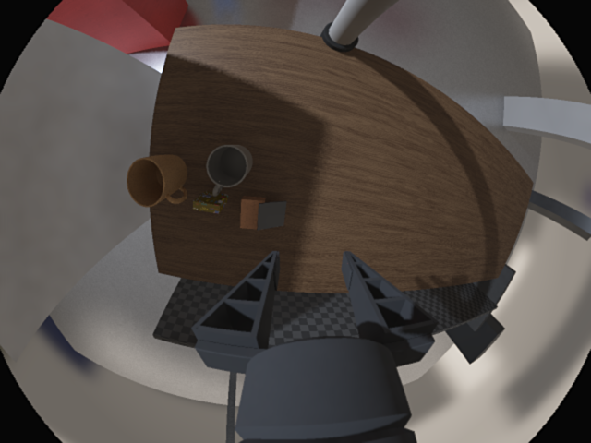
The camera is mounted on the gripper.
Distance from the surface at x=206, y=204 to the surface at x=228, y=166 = 111 millimeters
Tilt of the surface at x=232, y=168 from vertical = 90°
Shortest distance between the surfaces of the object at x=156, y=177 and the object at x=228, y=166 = 66 millimeters
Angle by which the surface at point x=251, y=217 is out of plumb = 90°
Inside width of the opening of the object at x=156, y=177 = 92 millimeters
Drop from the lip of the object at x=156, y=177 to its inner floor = 116 millimeters
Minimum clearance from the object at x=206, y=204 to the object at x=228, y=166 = 9 millimeters
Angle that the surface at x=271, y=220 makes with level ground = 32°
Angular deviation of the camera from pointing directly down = 23°
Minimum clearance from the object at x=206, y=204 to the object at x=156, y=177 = 27 millimeters
